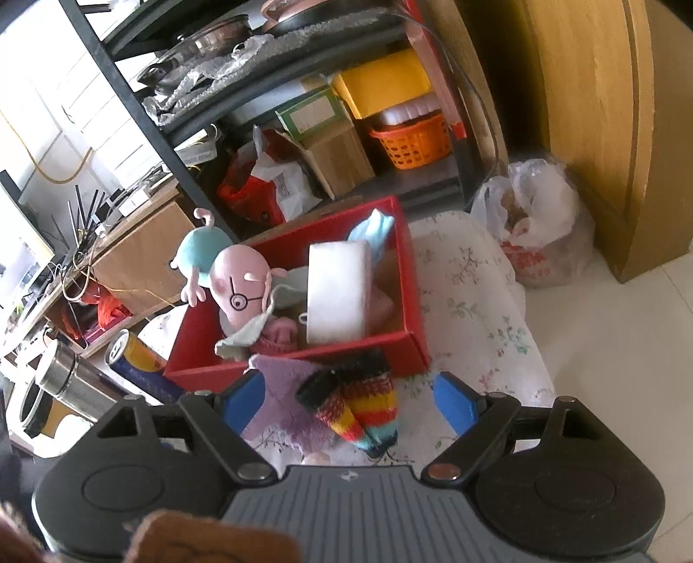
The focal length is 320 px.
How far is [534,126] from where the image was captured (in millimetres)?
621

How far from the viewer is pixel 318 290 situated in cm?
30.9

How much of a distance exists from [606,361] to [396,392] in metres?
0.443

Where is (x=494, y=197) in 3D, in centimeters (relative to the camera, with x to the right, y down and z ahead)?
(29.2, -20.7, 57.8)

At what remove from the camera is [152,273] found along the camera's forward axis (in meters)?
0.754

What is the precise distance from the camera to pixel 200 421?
2.81 inches

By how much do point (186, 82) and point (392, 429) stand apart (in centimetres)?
63.1

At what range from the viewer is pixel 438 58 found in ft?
1.397

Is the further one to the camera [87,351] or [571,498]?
[87,351]

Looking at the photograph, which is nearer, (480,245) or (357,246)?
(357,246)

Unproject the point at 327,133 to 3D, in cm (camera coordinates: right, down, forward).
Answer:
(-5.0, -38.3, 66.6)

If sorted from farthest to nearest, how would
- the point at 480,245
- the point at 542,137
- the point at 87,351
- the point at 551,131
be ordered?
the point at 87,351 → the point at 542,137 → the point at 551,131 → the point at 480,245

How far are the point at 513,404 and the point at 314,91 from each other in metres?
0.808

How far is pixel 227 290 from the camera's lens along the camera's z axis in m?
0.341

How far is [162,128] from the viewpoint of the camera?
49.4 centimetres

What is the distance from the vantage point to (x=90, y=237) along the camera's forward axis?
2.463 feet

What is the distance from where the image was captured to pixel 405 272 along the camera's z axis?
26.9cm

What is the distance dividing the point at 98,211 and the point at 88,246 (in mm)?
125

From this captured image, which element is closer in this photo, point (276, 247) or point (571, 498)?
point (571, 498)

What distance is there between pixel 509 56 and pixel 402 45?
293 mm

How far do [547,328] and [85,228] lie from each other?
51.96 inches

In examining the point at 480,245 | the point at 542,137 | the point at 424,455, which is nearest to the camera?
the point at 424,455

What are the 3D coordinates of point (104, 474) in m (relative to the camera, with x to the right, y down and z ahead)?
(-0.048, 0.034, 0.043)
